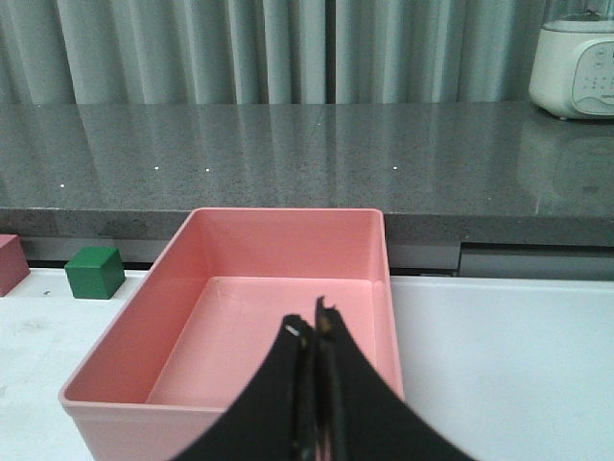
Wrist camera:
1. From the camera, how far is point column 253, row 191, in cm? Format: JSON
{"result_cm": 67.8}
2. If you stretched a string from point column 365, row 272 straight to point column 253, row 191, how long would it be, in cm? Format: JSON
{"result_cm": 19.7}
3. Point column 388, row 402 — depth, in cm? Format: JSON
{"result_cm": 7.5}
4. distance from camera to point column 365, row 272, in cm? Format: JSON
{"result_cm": 61.7}
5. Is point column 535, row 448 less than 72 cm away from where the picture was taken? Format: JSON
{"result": true}
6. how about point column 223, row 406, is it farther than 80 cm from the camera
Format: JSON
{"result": false}
